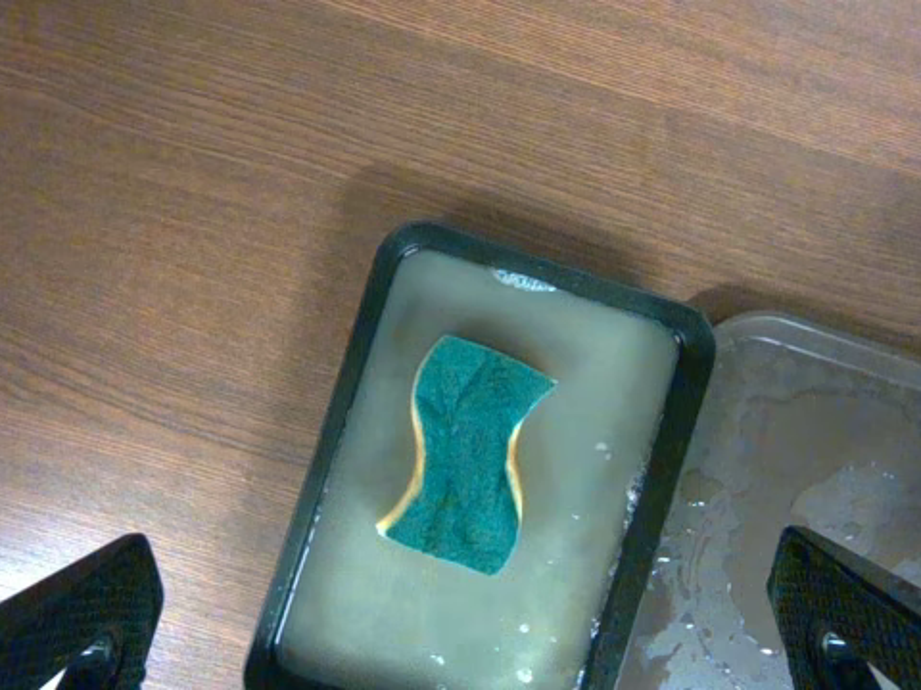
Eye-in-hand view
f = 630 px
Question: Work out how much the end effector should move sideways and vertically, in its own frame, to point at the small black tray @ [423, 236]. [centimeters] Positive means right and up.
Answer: -3, -3

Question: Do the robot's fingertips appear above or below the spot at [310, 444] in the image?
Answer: below

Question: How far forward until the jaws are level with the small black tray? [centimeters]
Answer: 28

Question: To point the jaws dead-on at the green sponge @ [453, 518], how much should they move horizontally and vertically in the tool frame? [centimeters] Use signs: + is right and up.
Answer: -1, -15

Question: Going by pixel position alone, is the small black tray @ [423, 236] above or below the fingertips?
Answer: above

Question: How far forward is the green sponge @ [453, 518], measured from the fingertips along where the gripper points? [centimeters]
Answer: 18

